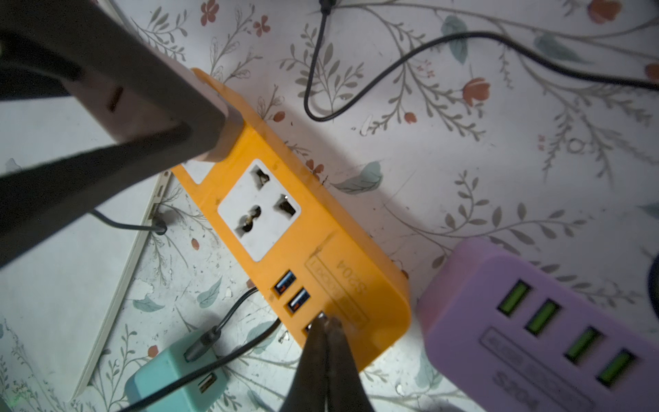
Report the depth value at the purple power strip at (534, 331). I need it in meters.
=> 0.077 metres
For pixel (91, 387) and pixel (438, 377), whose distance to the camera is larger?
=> pixel (91, 387)
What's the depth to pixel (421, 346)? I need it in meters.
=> 0.115 metres
